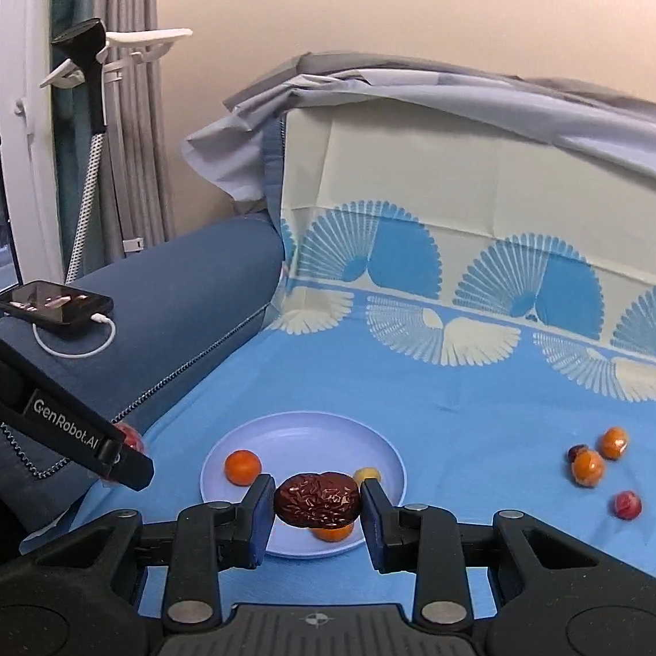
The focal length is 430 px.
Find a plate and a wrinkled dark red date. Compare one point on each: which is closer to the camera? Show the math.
Plate: pixel (291, 443), depth ≈ 47.6 cm
Wrinkled dark red date: pixel (307, 500), depth ≈ 13.4 cm
Depths: 13.4 < 47.6
Closer: wrinkled dark red date
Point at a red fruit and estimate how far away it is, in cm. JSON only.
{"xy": [627, 505], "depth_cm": 34.9}
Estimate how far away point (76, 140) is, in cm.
76.8
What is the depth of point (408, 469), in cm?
45.2
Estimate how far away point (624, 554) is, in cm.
31.5
